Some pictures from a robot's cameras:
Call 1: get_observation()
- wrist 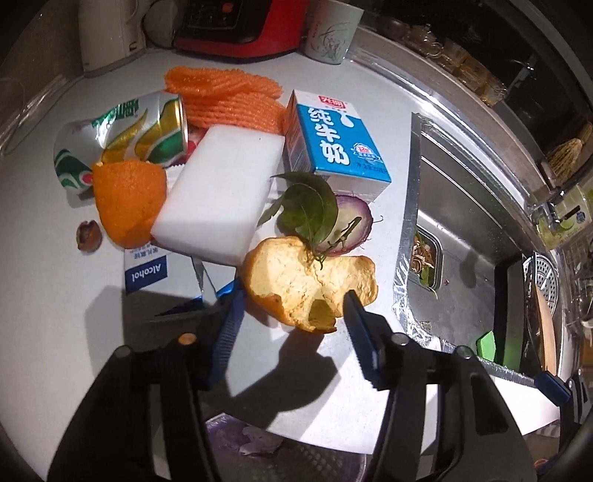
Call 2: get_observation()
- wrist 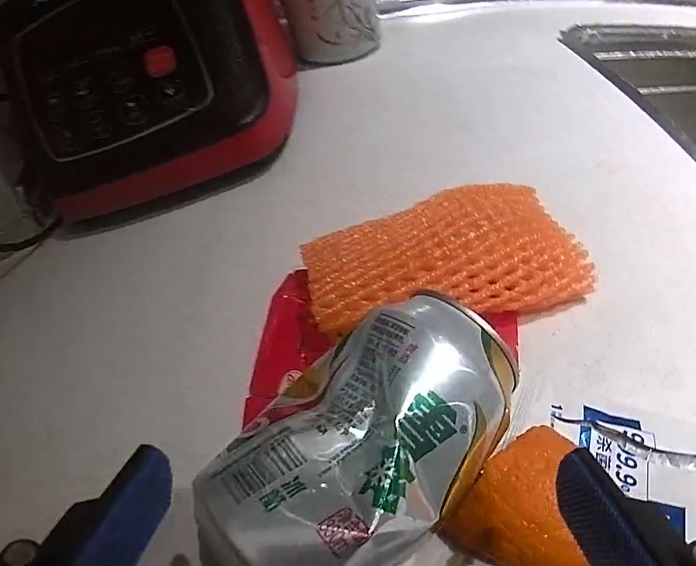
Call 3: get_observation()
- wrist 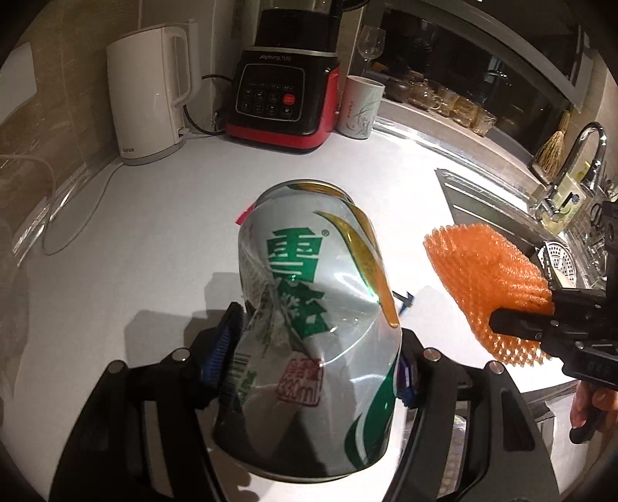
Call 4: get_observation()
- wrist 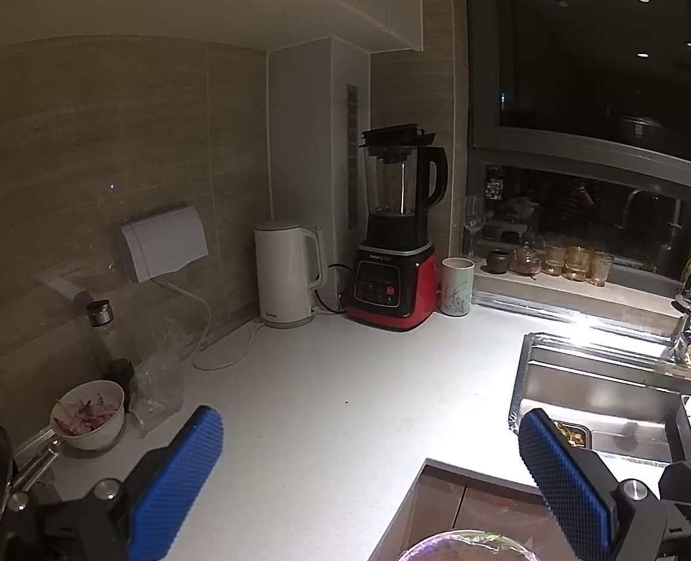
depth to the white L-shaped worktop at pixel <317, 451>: 0.52 m
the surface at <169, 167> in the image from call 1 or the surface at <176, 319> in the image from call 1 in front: the surface at <176, 319> in the image from call 1
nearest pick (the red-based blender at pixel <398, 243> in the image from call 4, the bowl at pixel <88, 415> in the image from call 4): the bowl
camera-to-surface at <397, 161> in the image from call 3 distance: 0.45 m
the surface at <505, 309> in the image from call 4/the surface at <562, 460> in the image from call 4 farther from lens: the surface at <505, 309> in the image from call 4
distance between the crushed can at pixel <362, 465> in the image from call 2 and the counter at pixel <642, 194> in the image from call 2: 0.24 m
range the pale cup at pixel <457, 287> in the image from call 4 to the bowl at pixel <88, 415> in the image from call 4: 0.88 m
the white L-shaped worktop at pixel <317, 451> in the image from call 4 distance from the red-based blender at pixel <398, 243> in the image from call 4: 0.52 m
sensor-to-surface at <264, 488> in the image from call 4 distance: 0.45 m
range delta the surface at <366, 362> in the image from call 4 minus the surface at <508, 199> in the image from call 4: -0.28 m
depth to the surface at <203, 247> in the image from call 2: 0.28 m
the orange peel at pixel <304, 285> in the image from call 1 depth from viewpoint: 0.13 m
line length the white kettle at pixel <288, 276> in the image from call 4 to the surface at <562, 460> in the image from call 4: 0.83 m
